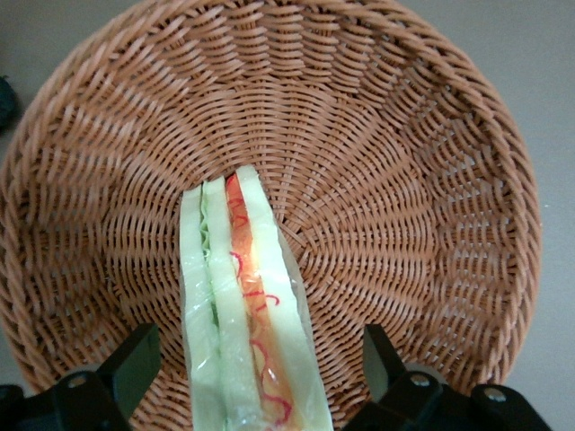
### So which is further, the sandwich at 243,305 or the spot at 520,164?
spot at 520,164

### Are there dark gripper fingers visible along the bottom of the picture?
Yes, two of them.

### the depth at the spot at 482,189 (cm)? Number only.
19.9

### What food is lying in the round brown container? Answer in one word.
Sandwich

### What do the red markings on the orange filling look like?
They are thin, squiggly red lines, like a drizzle of sauce.

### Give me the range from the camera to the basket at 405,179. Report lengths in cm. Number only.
22.3

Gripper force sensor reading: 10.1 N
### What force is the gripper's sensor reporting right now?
The gripper's force sensor is reporting 10.1 N.

